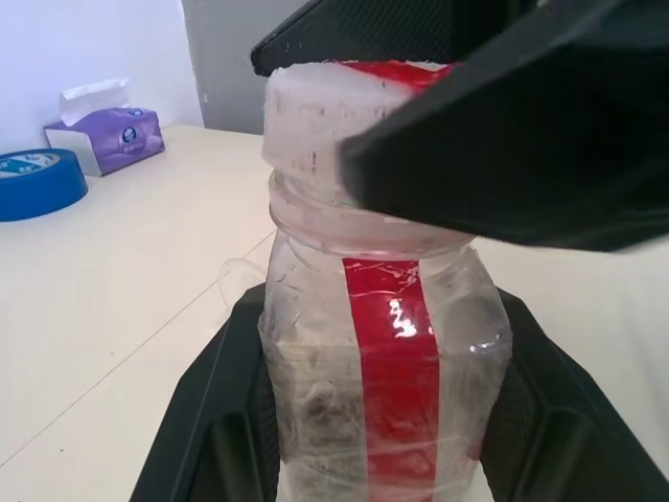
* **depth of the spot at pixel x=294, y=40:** 7.3 cm
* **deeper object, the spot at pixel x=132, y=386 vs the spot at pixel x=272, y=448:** The spot at pixel x=132, y=386
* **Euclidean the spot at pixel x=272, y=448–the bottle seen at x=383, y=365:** 2.4 cm
